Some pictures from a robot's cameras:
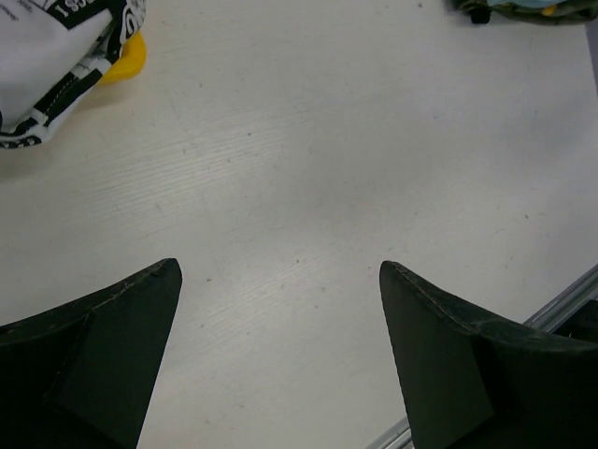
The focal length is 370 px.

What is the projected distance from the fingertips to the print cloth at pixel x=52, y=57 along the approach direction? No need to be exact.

approximately 12 centimetres

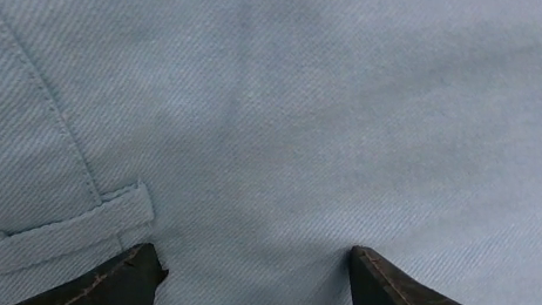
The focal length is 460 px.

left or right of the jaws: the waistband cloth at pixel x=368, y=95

right

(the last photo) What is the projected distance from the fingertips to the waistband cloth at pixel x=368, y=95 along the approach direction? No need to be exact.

approximately 3 centimetres

